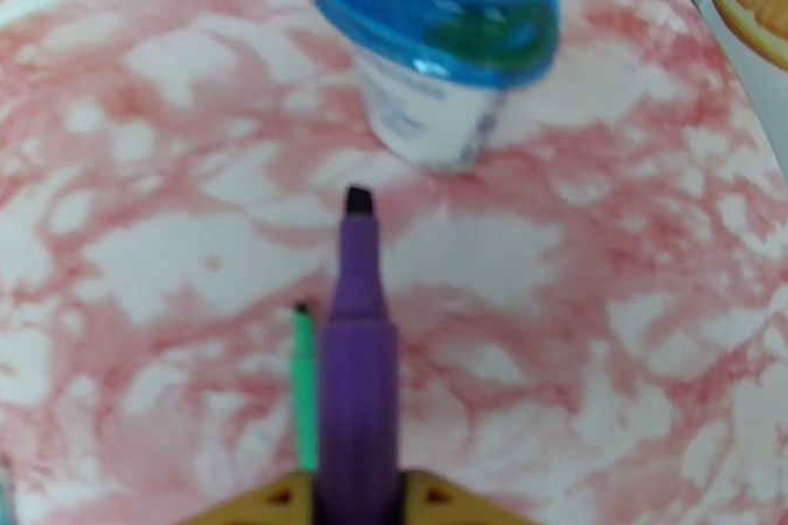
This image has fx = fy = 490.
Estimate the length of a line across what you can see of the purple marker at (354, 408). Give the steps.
True size ≈ 1.3 cm
Edges: (320, 409), (397, 408)
Size in the image = √((397 - 320)² + (409 - 408)²) = 77 px
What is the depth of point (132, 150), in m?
0.254
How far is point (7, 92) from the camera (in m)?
0.286
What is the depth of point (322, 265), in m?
0.224
